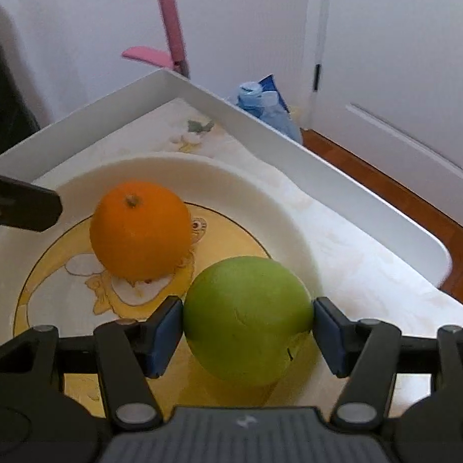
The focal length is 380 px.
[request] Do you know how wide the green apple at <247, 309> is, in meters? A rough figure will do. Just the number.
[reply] 0.04
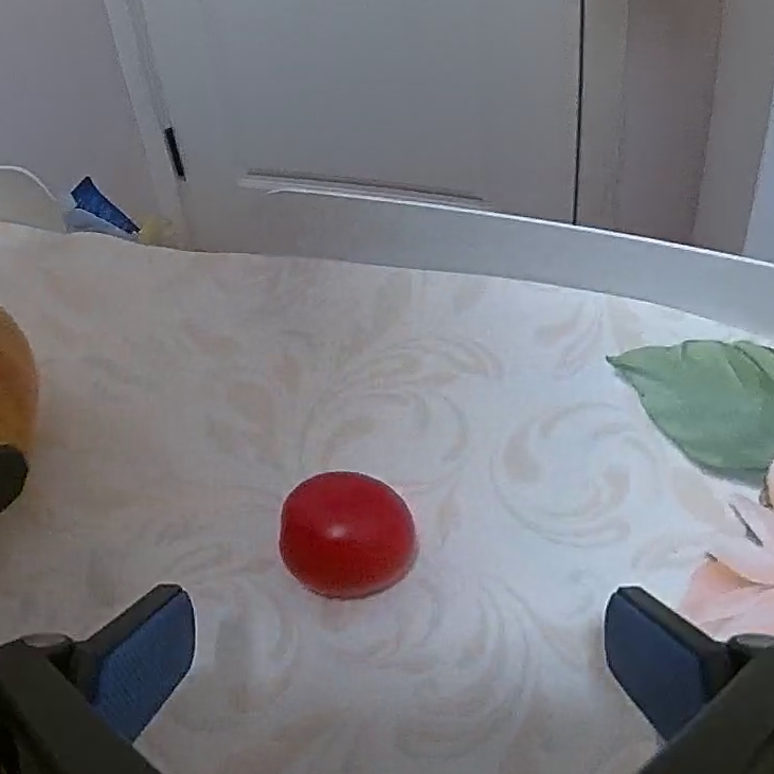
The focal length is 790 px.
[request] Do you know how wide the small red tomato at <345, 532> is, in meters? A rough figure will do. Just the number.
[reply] 0.03
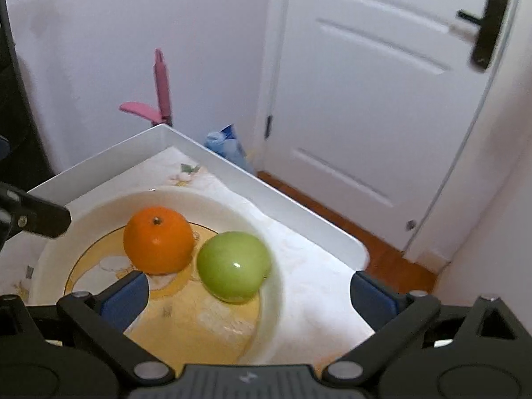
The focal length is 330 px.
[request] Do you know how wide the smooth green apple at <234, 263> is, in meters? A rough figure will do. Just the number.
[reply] 0.05
